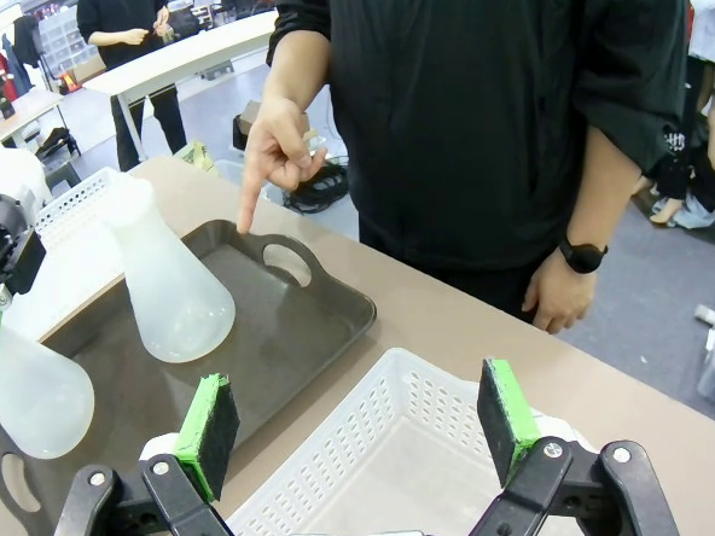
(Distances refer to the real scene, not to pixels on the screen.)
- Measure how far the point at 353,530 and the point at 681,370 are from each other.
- 152.5 cm
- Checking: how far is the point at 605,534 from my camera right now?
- 7.4 cm
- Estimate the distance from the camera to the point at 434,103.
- 40.7 cm
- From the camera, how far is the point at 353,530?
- 27.9 cm
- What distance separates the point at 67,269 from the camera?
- 56.3 cm
